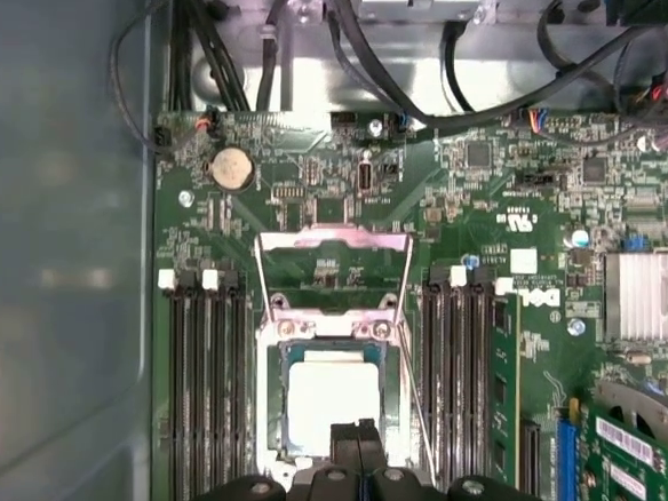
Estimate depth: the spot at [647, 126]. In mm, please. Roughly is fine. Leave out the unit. 226
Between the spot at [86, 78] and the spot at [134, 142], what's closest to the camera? spot at [86, 78]
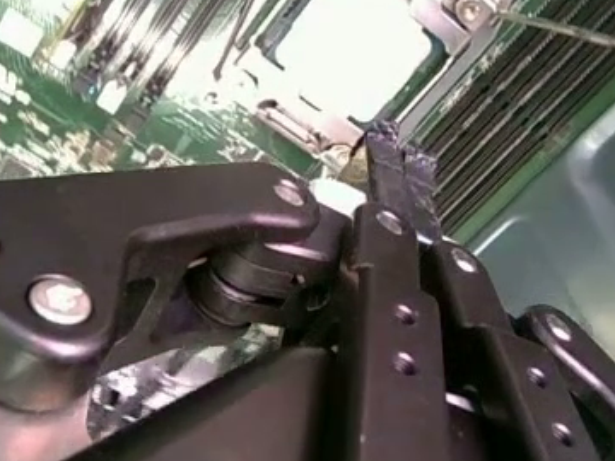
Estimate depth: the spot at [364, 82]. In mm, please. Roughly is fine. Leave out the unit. 237
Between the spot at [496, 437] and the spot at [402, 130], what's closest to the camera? spot at [496, 437]
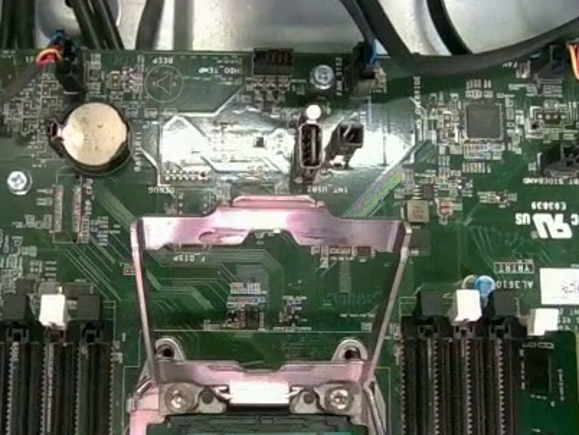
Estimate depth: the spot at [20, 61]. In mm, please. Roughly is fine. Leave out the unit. 179
